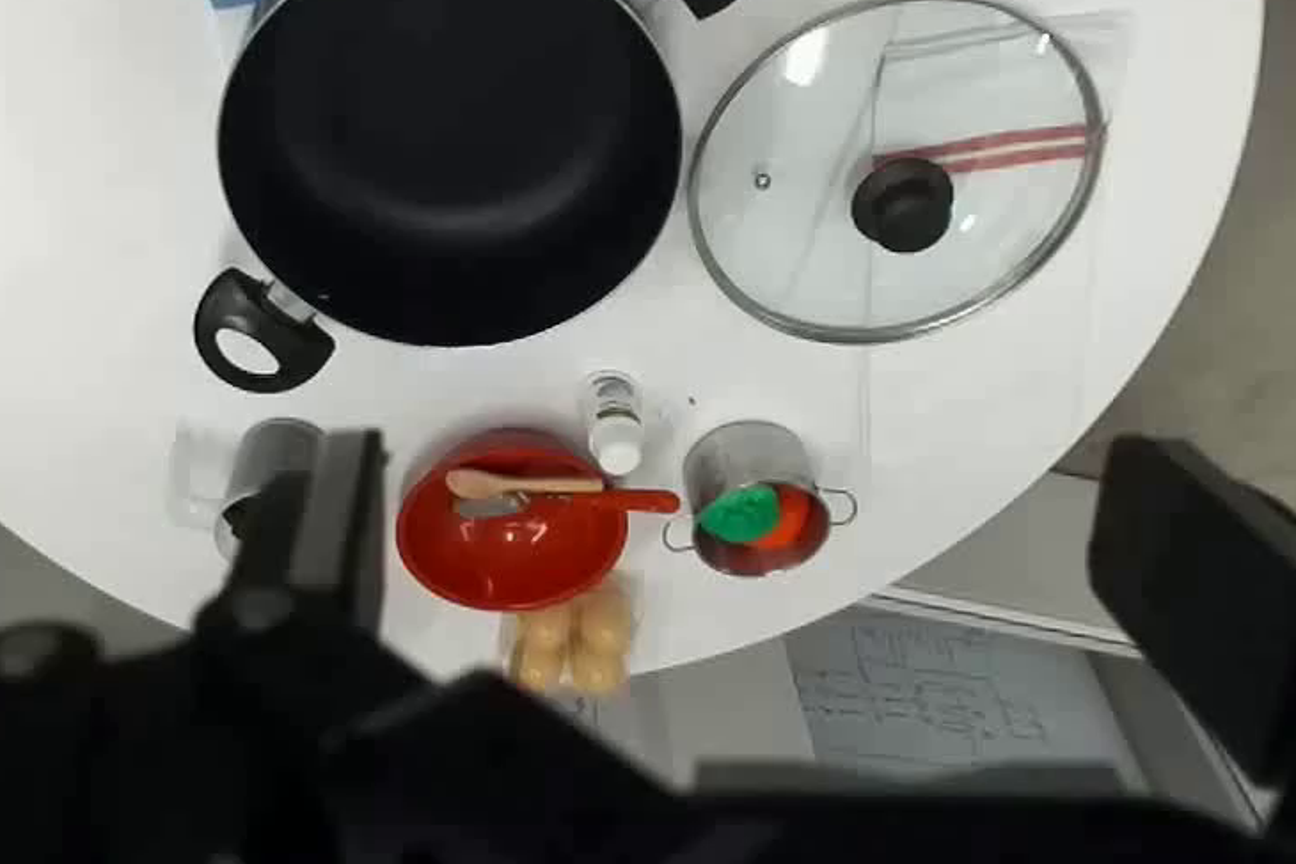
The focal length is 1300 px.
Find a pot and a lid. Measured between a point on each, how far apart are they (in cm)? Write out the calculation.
Pot: pixel (453, 94), depth: about 77.6 cm
Lid: pixel (902, 139), depth: about 79.4 cm
Gap in the image plane: about 27.4 cm
Depth gap = 79.4 - 77.6 = 1.8 cm
Total distance = sqrt(gap in the image plane^2 + depth gap^2) = sqrt(27.4^2 + 1.8^2) = 27.5 cm
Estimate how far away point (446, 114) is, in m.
0.78
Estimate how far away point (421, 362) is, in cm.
90.5
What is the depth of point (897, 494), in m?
0.99
